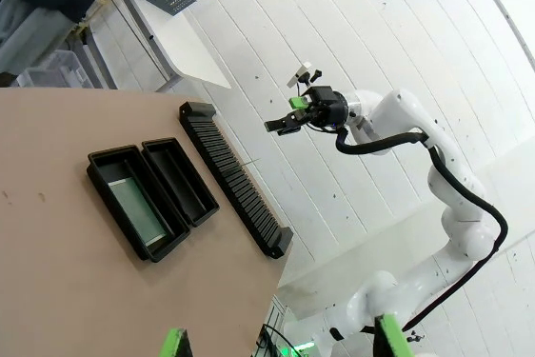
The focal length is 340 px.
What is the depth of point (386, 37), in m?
1.742
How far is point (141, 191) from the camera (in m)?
0.549
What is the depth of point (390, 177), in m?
1.917
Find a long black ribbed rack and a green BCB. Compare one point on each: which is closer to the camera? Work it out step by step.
Long black ribbed rack: pixel (233, 176), depth: about 91.2 cm
Green BCB: pixel (140, 207), depth: about 53.0 cm
Depths: 53.0 < 91.2
Closer to the camera: green BCB
